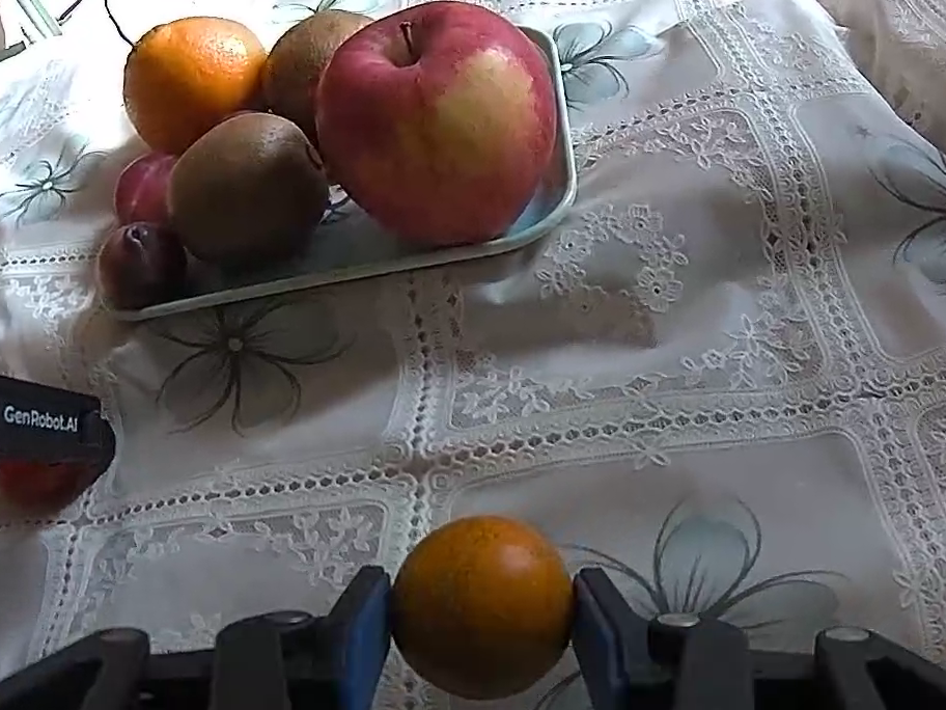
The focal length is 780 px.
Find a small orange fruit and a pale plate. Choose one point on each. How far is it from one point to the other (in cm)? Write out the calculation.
Small orange fruit: at (483, 594), depth ~ 12.1 cm
Pale plate: at (351, 247), depth ~ 26.5 cm
Offset in the image plane ~ 9.6 cm
Depth offset = 26.5 - 12.1 = 14.4 cm
Distance = sqrt(offset in the image plane**2 + depth offset**2) = sqrt(9.6**2 + 14.4**2) = 17.3 cm
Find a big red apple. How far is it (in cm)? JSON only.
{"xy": [438, 102], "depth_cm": 20.3}
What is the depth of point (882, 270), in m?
0.228
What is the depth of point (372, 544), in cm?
21.4
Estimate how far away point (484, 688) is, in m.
0.125
